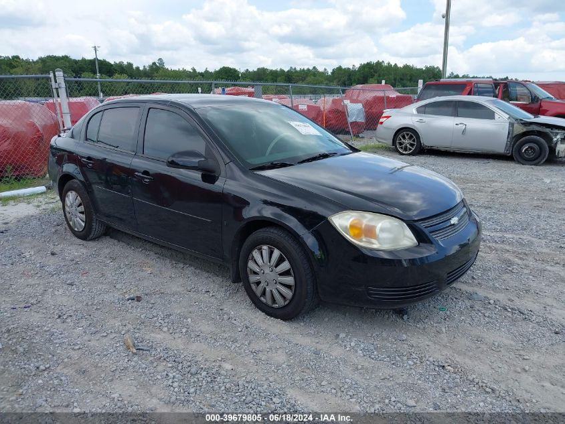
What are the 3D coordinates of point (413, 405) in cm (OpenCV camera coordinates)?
(75, 111, 259)

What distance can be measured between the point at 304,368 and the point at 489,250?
295 cm

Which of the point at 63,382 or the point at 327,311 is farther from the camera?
the point at 327,311

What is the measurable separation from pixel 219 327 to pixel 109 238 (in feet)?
8.44

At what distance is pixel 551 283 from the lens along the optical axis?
412cm

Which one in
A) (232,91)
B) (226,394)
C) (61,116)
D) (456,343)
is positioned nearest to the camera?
(226,394)

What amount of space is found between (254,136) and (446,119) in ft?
27.4

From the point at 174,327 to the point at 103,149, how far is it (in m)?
2.26

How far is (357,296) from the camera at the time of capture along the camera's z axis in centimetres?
315

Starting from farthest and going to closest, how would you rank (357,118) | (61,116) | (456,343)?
(357,118)
(61,116)
(456,343)

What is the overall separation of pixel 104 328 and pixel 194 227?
1.07 m

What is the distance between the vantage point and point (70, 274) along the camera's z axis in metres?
4.40

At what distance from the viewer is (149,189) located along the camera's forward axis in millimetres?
4159

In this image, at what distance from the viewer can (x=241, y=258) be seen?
3.58 m

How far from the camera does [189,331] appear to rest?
338 centimetres

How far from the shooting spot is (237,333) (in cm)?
335

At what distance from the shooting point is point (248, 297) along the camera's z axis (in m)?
3.83

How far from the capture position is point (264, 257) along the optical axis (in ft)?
11.2

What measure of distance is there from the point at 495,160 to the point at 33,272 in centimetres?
1015

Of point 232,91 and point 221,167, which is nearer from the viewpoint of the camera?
point 221,167

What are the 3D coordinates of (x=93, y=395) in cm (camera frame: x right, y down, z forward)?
(-112, 109, 267)

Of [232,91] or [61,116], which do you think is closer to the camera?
[61,116]

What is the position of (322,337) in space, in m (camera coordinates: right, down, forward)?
(0.29, 0.91, 3.30)
